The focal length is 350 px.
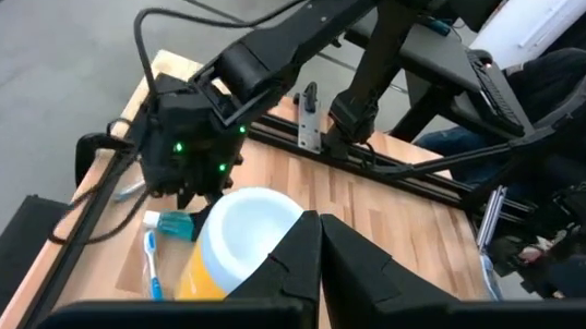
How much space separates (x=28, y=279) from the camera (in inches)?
15.10

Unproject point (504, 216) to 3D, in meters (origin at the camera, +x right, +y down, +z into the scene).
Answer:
(0.514, 0.126, 0.862)

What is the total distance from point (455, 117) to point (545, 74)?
0.702 metres

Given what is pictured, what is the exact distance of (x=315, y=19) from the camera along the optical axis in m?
0.378

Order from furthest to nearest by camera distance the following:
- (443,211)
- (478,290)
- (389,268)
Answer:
(443,211) → (478,290) → (389,268)

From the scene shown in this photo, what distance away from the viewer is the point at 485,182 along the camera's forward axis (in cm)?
77.9

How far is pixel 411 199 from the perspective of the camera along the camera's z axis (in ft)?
2.558

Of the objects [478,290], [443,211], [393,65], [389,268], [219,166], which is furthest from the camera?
[443,211]

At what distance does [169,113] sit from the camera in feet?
1.103

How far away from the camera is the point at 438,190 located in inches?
32.45

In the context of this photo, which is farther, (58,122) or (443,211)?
(58,122)

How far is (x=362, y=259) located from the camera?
0.074 m

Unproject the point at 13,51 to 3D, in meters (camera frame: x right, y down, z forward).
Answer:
(-1.344, -0.543, 1.658)

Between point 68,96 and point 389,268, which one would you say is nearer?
point 389,268

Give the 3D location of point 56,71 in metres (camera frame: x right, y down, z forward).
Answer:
(-1.158, -0.456, 1.692)

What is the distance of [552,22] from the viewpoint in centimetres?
362.8

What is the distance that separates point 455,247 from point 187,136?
24.38 inches

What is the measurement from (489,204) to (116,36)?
6.860 ft

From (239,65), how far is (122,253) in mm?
290

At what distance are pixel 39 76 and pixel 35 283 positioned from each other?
1.637 meters

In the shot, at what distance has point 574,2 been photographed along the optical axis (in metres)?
3.479

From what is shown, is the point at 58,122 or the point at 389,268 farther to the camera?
the point at 58,122

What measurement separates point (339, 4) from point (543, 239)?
0.864m
